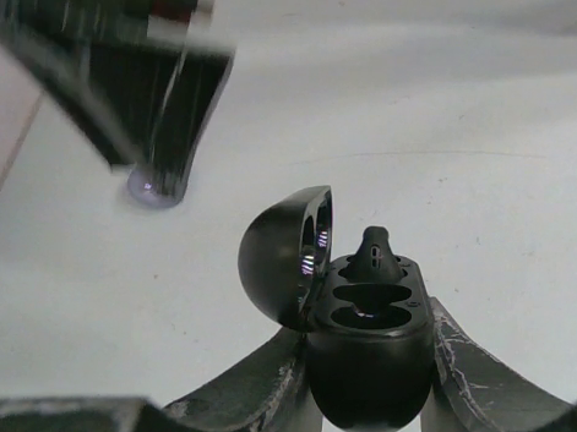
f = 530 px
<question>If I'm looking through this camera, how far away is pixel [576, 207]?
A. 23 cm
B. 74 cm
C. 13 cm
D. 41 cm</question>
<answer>D</answer>
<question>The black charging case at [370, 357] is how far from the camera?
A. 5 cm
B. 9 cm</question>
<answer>B</answer>
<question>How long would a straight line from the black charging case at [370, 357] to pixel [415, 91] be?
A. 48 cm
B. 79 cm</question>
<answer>A</answer>
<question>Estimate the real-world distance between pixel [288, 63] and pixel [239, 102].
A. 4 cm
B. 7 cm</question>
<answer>B</answer>
